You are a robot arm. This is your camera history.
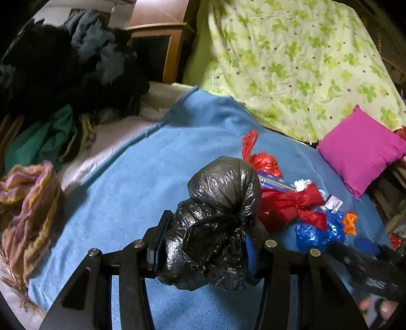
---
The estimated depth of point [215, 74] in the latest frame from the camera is 82 centimetres.
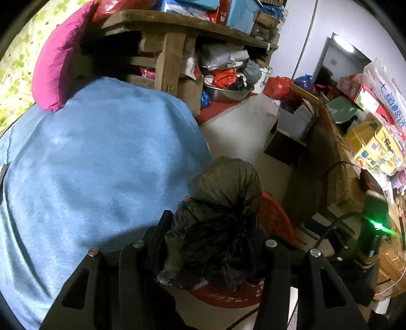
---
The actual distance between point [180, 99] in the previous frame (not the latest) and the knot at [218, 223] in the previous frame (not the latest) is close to 54 centimetres.
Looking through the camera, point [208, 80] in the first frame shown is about 85 centimetres away.
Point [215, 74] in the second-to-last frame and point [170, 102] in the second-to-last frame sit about 48 centimetres from each other.
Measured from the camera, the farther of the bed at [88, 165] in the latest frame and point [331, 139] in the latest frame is point [331, 139] in the latest frame.
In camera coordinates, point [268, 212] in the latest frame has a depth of 32 centimetres.
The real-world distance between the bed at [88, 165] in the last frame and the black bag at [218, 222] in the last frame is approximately 23 centimetres.
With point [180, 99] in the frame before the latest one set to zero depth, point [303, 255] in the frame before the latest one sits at -46 centimetres.
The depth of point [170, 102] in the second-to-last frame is 54 centimetres.
